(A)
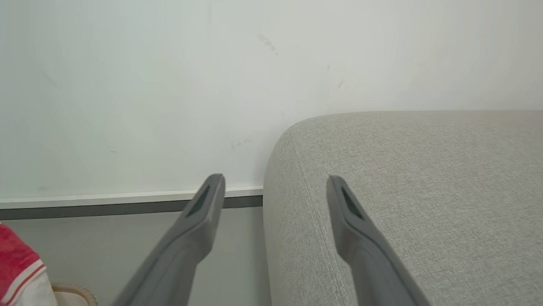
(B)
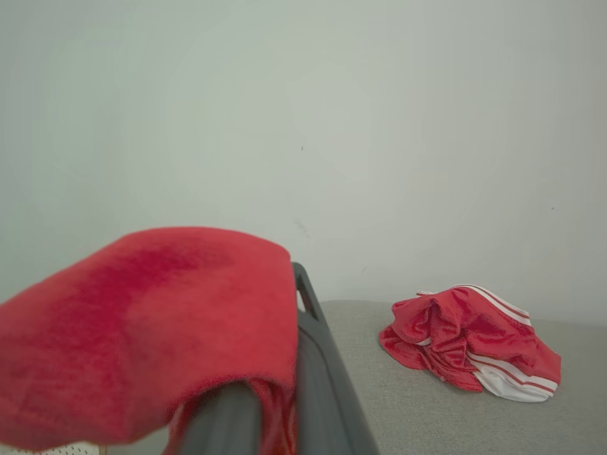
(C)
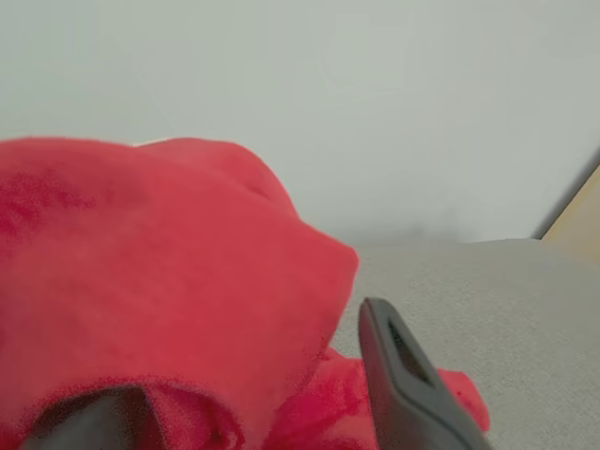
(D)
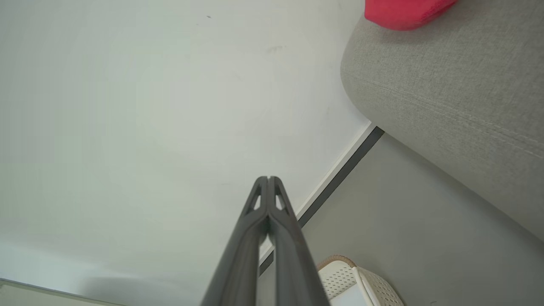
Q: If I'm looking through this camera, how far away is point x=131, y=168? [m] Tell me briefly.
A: 0.629m from the camera.
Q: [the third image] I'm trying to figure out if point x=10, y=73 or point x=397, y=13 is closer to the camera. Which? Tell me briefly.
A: It looks like point x=10, y=73 is nearer.
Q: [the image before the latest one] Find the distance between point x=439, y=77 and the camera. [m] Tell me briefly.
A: 0.539m from the camera.
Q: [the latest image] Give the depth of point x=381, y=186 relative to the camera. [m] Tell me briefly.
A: The camera is 0.612m from point x=381, y=186.
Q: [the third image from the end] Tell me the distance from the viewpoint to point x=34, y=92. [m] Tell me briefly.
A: Around 0.582m.
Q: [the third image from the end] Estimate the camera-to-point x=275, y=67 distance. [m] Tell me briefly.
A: Roughly 0.591m.
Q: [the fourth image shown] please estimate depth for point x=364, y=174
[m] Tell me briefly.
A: Looks like 0.683m.
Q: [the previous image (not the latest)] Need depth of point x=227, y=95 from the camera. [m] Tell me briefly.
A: About 0.422m from the camera.
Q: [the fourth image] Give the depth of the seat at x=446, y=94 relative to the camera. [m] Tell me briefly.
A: The camera is 0.194m from the seat at x=446, y=94.
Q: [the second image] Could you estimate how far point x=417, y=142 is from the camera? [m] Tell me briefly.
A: Close to 0.635m.
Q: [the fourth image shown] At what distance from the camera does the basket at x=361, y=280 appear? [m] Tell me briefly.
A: Approximately 0.382m.
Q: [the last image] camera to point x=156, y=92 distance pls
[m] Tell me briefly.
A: I'd estimate 0.527m.
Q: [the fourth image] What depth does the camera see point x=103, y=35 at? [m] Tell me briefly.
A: Roughly 0.449m from the viewpoint.
